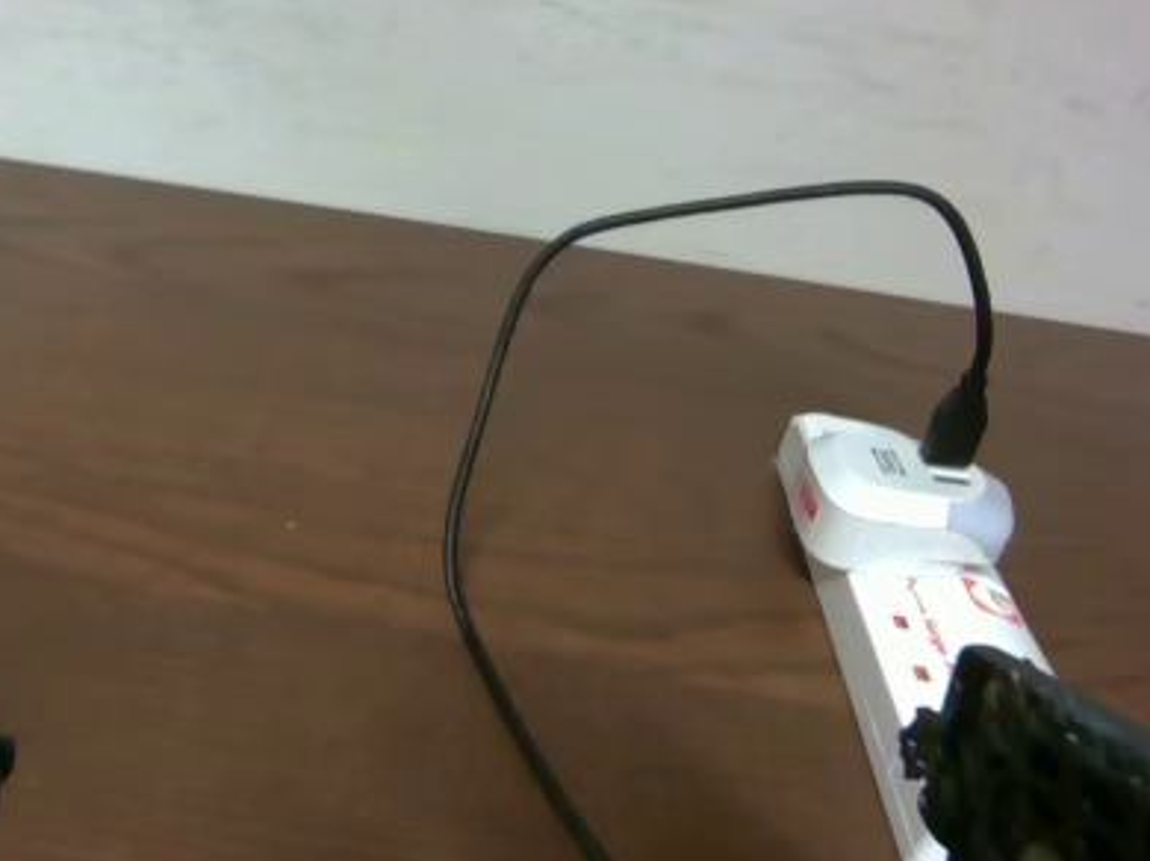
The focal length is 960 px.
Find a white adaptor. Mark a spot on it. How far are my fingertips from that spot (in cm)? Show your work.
Where the fingertips would meet: at (434, 750), depth ~ 9.5 cm
White adaptor: at (900, 520), depth ~ 33.6 cm
Forward = object depth - fingertip depth = 33.6 - 9.5 = 24.1 cm
Right of the fingertips ~ 16.4 cm
Down from the fingertips ~ 0.8 cm
Straight-line distance = sqrt(forward**2 + right**2 + down**2) = sqrt(24.1**2 + 16.4**2 + 0.8**2) = 29.2 cm
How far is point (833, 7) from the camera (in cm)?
52.3
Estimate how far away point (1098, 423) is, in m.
0.499
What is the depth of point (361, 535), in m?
0.360
